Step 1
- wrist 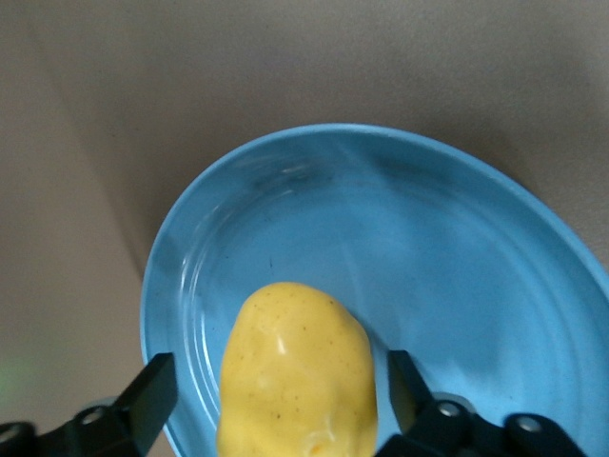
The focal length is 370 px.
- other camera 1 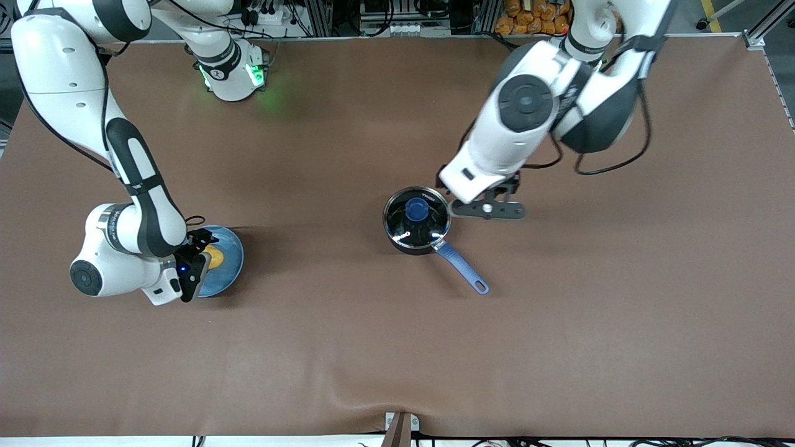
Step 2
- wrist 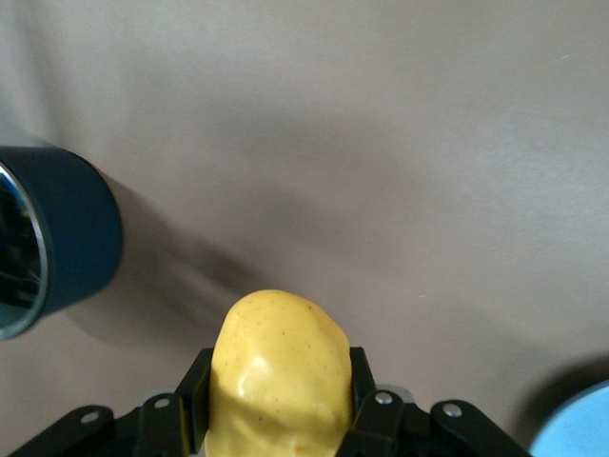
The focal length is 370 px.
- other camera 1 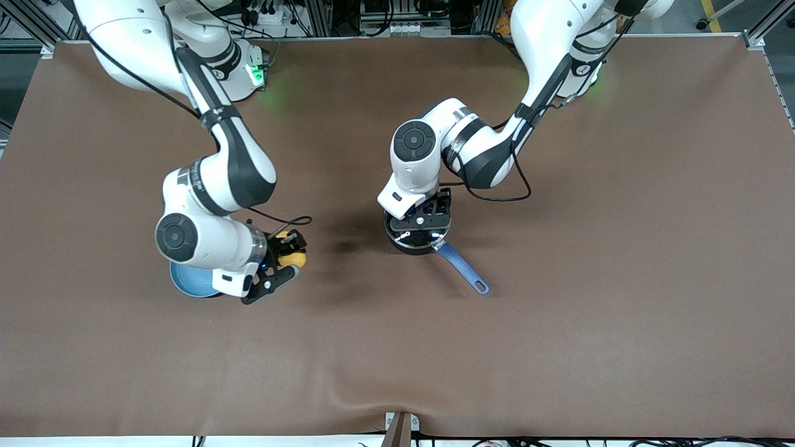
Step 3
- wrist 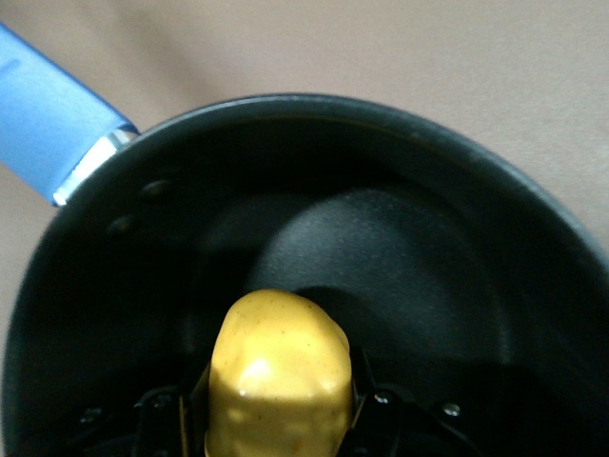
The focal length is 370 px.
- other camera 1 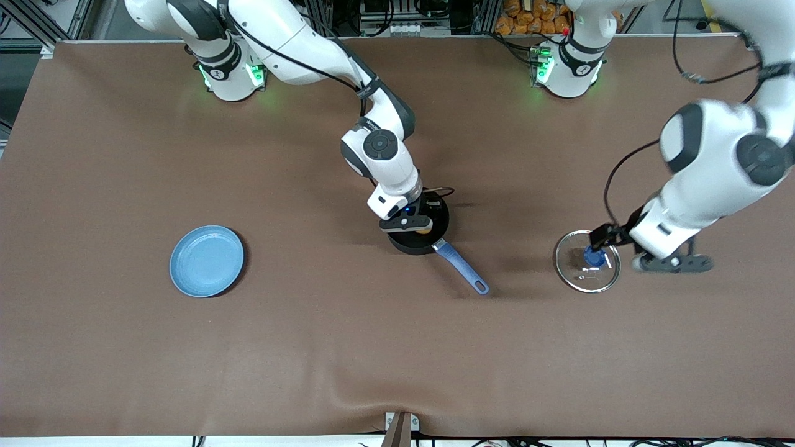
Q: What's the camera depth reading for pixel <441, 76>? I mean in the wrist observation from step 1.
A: From the look of it, pixel <441, 76> is 12.6 centimetres from the camera.
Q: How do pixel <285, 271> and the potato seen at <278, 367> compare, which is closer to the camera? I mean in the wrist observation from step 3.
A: The nearer to the camera, of pixel <285, 271> and the potato seen at <278, 367>, is the potato seen at <278, 367>.
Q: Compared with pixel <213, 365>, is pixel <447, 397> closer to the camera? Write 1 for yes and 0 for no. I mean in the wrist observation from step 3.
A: 0
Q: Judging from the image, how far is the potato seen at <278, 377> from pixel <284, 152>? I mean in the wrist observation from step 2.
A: A straight line from the potato seen at <278, 377> to pixel <284, 152> would be 20.6 centimetres long.
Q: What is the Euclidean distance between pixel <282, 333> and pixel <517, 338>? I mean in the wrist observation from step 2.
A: The Euclidean distance from pixel <282, 333> to pixel <517, 338> measures 22.4 centimetres.
